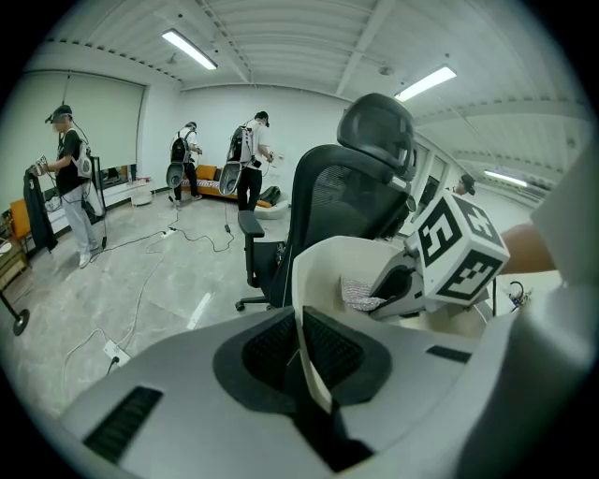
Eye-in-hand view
Now find how far the black office chair seen at (360, 186) is from the spot at pixel (227, 126).
=> 3.7 m
Now find how far the spot at pixel (176, 314) is from the spot at pixel (287, 173).
=> 3.1 m
Now find how far the spot at pixel (422, 257) is from the spot at pixel (189, 254).
=> 1.7 m
Now find how far the spot at pixel (281, 137) is from the spot at pixel (248, 286).
=> 3.0 m
What's the range from the camera to the spot at pixel (176, 314)?
=> 0.8 m
